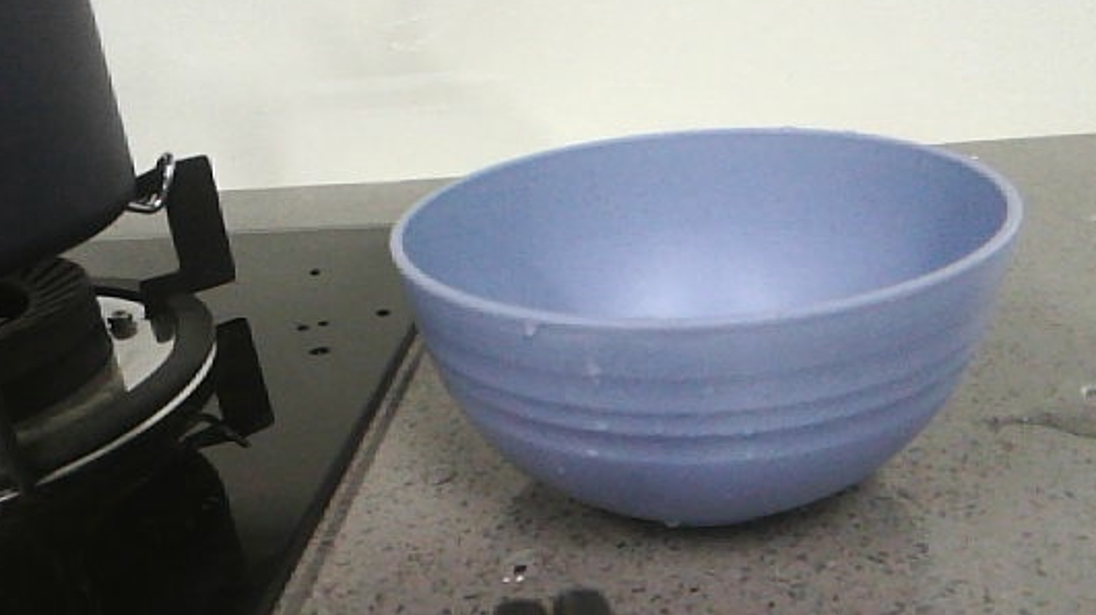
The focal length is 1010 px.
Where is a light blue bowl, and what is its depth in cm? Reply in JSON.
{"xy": [698, 325], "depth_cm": 18.9}
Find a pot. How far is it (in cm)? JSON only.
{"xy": [9, 159], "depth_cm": 27.1}
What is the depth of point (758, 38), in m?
0.541
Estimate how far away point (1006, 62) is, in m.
0.544
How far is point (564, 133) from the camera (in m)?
0.565
